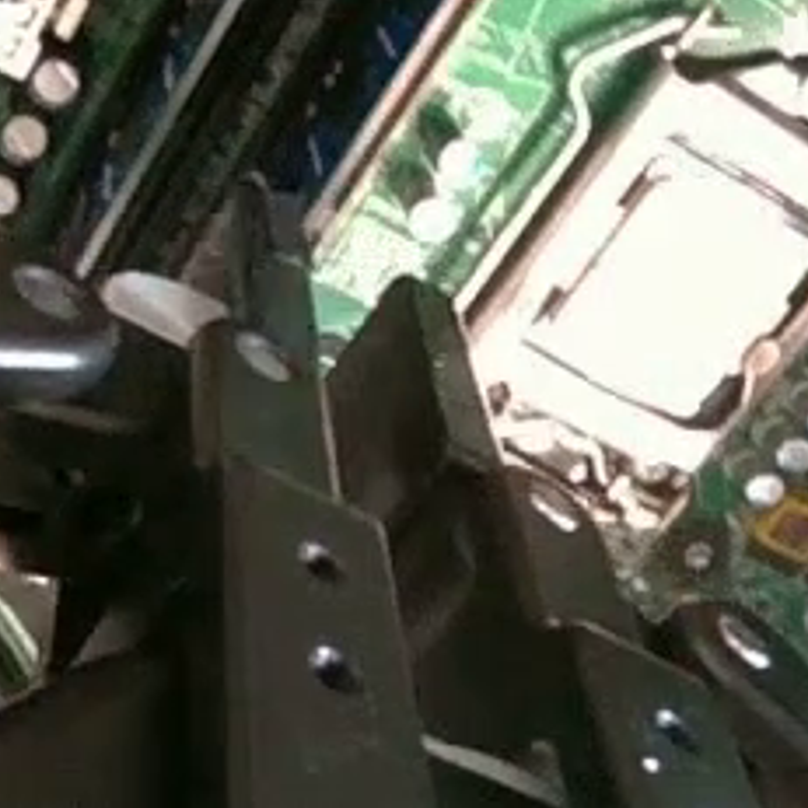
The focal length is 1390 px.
- Would you mind estimating how wide the processor socket is (centimeters)?
= 5.5
- the depth at the processor socket (centimeters)?
= 20.1
